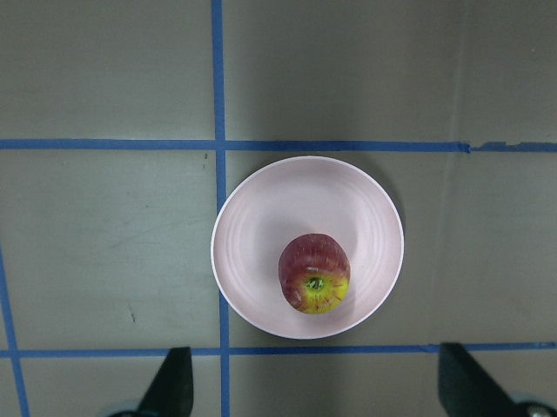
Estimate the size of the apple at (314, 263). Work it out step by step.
Physical size ≈ 7.6 cm
Edges: (314, 234), (314, 313)
Apparent size = 313 - 234 = 79 px
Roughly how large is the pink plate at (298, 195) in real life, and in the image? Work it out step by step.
Physical size ≈ 19.9 cm
Edges: (211, 247), (403, 247)
Apparent size = 403 - 211 = 192 px
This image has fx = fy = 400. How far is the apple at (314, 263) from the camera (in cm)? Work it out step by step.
Depth = focal length × physical size / apparent size = 400 × 7.6 / 79 = 38.5 cm
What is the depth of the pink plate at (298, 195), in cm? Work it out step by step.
Depth = focal length × physical size / apparent size = 400 × 19.9 / 192 = 41.5 cm
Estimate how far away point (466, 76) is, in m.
0.402
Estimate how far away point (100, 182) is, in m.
0.415
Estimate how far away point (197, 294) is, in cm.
45.3
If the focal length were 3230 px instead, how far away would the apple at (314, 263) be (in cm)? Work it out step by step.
Depth = focal length × physical size / apparent size = 3230 × 7.6 / 79 = 310.7 cm
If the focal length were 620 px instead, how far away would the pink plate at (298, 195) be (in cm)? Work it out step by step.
Depth = focal length × physical size / apparent size = 620 × 19.9 / 192 = 64.3 cm
